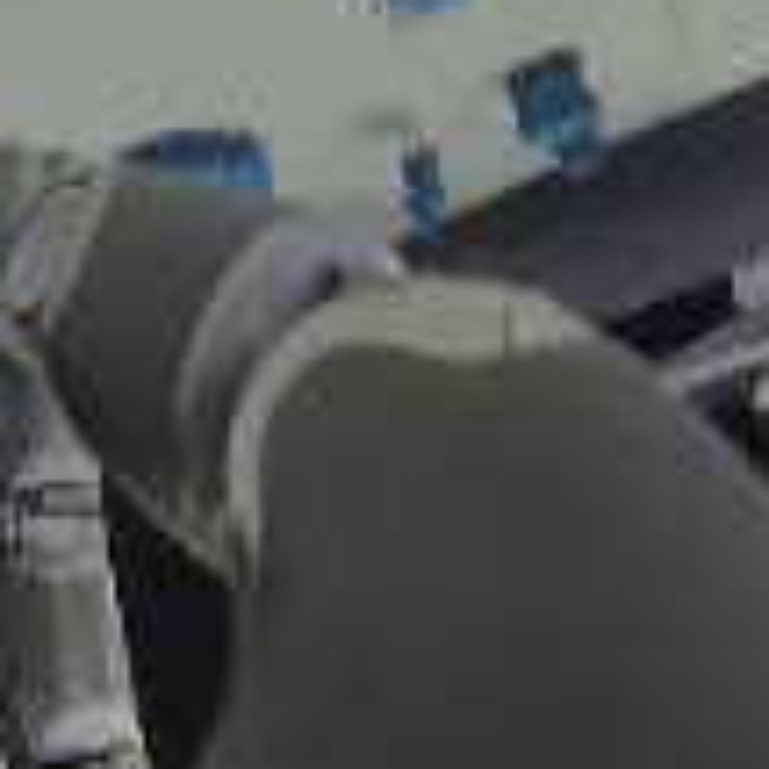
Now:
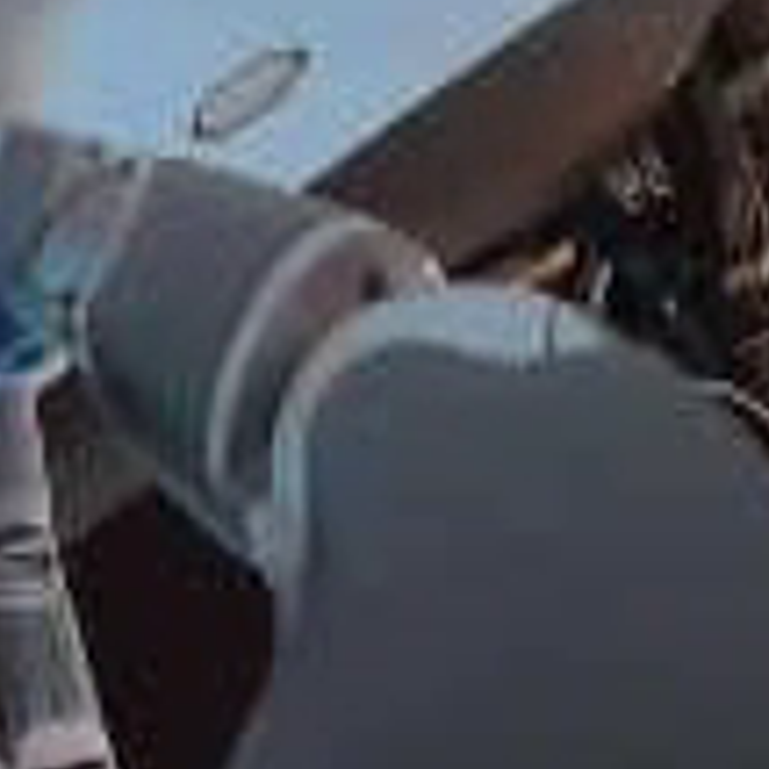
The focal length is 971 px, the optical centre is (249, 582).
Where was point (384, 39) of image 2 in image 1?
out of view
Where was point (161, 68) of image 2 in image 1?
out of view
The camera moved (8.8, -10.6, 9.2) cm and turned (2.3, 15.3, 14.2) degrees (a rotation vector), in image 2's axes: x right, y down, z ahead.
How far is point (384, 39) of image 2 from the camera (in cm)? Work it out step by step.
In image 1: out of view, so can't triangulate
Estimated depth ≈ 18.5 cm
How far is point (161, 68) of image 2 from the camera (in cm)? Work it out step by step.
In image 1: out of view, so can't triangulate
Estimated depth ≈ 13.4 cm
